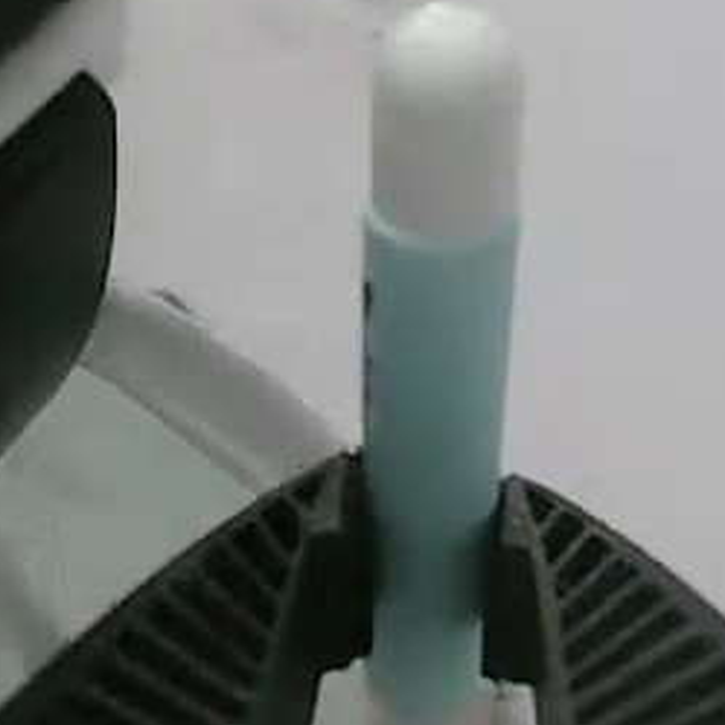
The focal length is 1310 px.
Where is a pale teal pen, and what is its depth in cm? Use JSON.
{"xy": [446, 74], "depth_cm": 10.5}
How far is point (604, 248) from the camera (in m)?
0.499
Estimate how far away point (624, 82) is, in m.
0.498
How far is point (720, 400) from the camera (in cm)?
46.6
